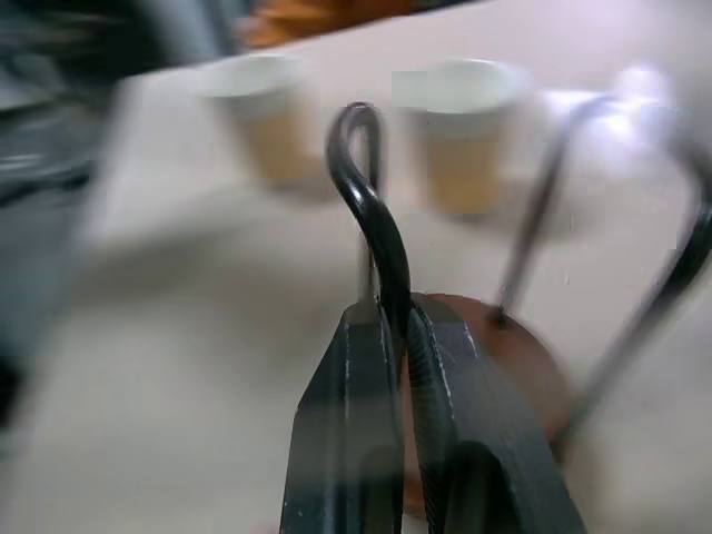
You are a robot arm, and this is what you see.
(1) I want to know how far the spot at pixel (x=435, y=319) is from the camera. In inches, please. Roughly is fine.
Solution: 3 in.
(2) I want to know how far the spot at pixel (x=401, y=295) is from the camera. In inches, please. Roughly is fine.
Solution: 3 in.
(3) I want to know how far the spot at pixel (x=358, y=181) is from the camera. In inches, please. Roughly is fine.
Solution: 3 in.
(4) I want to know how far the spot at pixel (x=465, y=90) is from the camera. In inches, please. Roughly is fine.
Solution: 11 in.
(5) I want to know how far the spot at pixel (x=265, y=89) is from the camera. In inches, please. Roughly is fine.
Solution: 12 in.
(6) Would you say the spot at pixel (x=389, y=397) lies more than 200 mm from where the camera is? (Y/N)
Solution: N.
